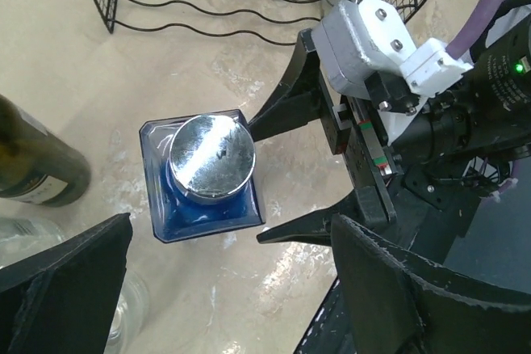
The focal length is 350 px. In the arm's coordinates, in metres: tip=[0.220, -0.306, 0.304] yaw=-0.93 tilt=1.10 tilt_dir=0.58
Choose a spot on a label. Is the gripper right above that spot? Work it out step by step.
Label: pixel (43, 190)
Spot straight below the gripper: (228, 222)
Offset right in the picture ≈ -0.156 m
Offset up in the picture ≈ 0.040 m
Picture right, in the arm's axes = (cos(yaw), sin(yaw)) = (cos(-0.93), sin(-0.93)) = (0.598, -0.802)
Picture up, in the arm's axes = (-sin(yaw), cos(yaw)) = (0.802, 0.598)
Move = offset right · picture right + offset up · picture up = -0.156 · (0.598, -0.802) + 0.040 · (0.802, 0.598) = (-0.061, 0.149) m
Goal = tip + move = (0.220, -0.306) + (-0.061, 0.149) = (0.159, -0.157) m
Length of the move = √((-0.061)² + 0.149²) = 0.161 m
Lined up (within 0.02 m)? 0.161 ≥ 0.02, so no
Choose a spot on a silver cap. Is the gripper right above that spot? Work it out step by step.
Silver cap: pixel (212, 159)
Spot straight below the gripper: (228, 222)
Offset right in the picture ≈ -0.009 m
Offset up in the picture ≈ 0.022 m
Picture right, in the arm's axes = (cos(yaw), sin(yaw)) = (cos(-0.93), sin(-0.93)) = (0.598, -0.802)
Picture up, in the arm's axes = (-sin(yaw), cos(yaw)) = (0.802, 0.598)
Move = offset right · picture right + offset up · picture up = -0.009 · (0.598, -0.802) + 0.022 · (0.802, 0.598) = (0.012, 0.020) m
Goal = tip + move = (0.220, -0.306) + (0.012, 0.020) = (0.232, -0.286) m
Length of the move = √(0.012² + 0.020²) = 0.023 m
Lined up (within 0.02 m)? 0.023 ≥ 0.02, so no
